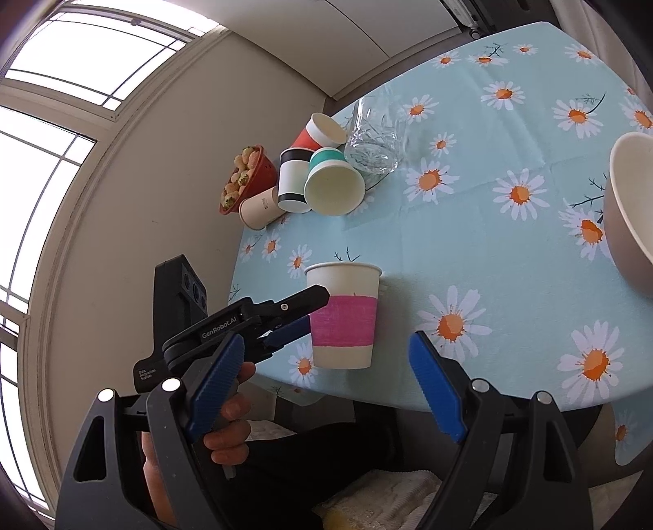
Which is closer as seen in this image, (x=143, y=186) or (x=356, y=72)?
(x=143, y=186)

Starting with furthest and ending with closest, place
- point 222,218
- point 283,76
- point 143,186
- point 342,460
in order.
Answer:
point 283,76, point 222,218, point 143,186, point 342,460

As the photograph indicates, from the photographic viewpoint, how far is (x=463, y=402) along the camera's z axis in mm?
65

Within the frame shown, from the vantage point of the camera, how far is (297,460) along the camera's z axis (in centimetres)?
31.5

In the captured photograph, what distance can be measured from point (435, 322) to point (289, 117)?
1.33 metres

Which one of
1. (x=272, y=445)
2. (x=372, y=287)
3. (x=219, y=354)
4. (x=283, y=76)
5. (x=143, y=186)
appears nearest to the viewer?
(x=219, y=354)

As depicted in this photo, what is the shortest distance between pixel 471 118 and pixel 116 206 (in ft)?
2.91

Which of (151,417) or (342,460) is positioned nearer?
(151,417)

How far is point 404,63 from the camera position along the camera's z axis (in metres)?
1.00

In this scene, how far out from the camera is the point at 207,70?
2.686ft

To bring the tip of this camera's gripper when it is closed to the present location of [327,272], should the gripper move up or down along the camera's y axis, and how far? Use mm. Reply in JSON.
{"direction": "up", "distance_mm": 36}

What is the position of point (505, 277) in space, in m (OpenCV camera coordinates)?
(0.145, 0.005, 0.161)

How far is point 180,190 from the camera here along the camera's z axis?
2.414 ft

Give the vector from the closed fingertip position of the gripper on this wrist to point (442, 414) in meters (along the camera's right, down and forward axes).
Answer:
(0.041, 0.015, -0.058)

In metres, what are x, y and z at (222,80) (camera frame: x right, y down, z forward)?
(-0.488, -0.930, 0.881)

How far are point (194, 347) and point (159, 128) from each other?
945mm

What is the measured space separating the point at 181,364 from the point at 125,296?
2.124 ft

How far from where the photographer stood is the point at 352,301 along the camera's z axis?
210mm

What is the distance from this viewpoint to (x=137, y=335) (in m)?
0.58

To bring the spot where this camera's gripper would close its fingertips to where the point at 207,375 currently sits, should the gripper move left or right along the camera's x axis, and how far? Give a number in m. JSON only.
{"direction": "left", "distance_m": 0.044}

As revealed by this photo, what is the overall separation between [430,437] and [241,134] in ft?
4.15

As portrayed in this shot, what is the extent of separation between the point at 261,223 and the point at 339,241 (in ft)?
0.67

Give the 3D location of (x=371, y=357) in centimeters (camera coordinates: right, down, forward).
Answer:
(4.6, 8.1, 22.4)

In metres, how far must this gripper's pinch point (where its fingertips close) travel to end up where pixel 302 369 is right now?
0.19

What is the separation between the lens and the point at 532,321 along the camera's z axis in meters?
0.14

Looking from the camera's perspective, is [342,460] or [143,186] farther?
[143,186]

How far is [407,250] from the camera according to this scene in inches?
9.53
